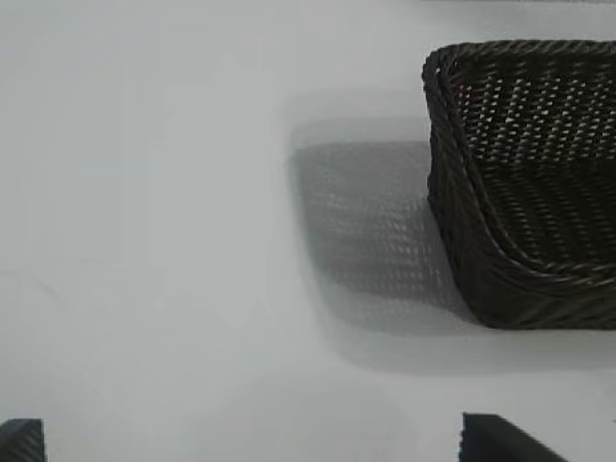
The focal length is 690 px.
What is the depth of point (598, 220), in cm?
48.7
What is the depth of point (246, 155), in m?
0.523
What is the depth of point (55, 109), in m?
0.539
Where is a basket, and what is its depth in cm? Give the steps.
Location: (552, 179)
Edges: (549, 41), (549, 328)
Size in the image = 328 − 41 = 287 px
Physical size ≈ 19.2 cm
Distance = focal length × physical size ÷ size in the image = 690 × 19.2 ÷ 287 = 46.2 cm
